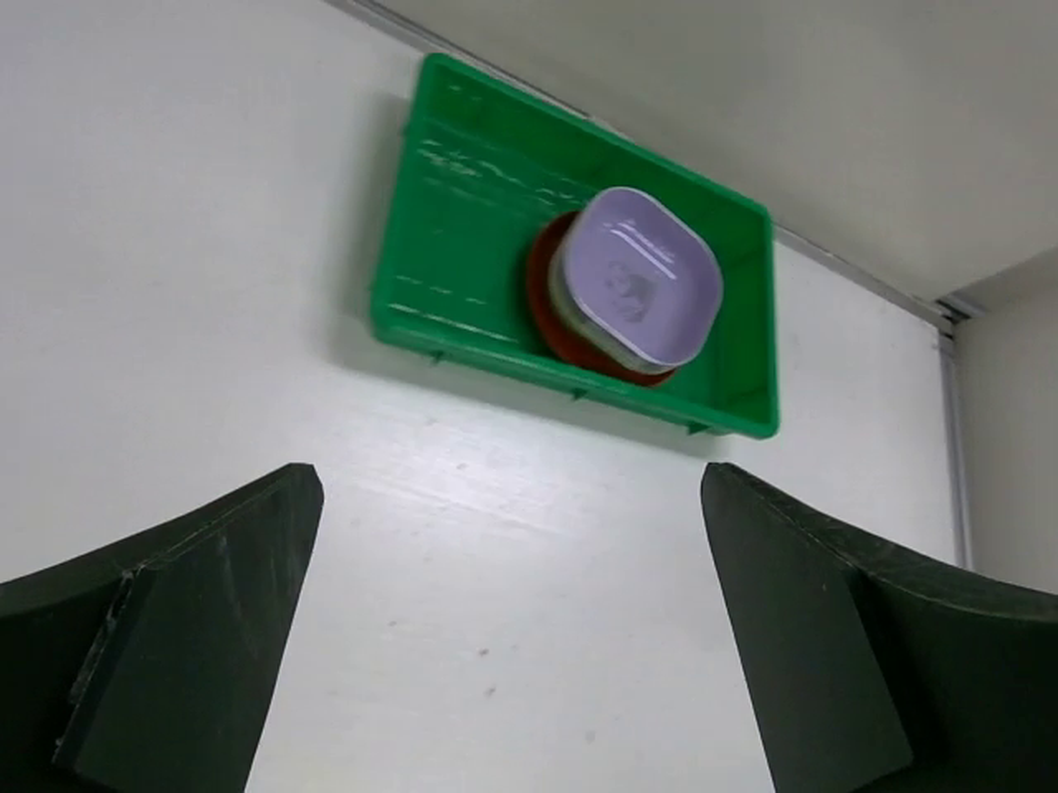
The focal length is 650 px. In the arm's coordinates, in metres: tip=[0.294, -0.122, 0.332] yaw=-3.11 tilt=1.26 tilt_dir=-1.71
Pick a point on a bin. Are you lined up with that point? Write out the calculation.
Bin: pixel (463, 248)
Where the gripper would land if it went straight down: (303, 573)
Offset right in the picture ≈ 0.101 m
Offset up in the picture ≈ 0.267 m
Picture right, in the arm's axes = (cos(yaw), sin(yaw)) = (cos(-3.11), sin(-3.11)) = (-1.000, -0.032)
Picture up, in the arm's axes = (-sin(yaw), cos(yaw)) = (0.032, -1.000)
Move = offset right * picture right + offset up * picture up = 0.101 * (-1.000, -0.032) + 0.267 * (0.032, -1.000) = (-0.092, -0.270) m
Goal = tip + move = (0.294, -0.122) + (-0.092, -0.270) = (0.202, -0.392) m
Distance to move = sqrt((-0.092)^2 + (-0.270)^2) = 0.285 m
Lined up (within 0.02 m)? 0.285 >= 0.02, so no
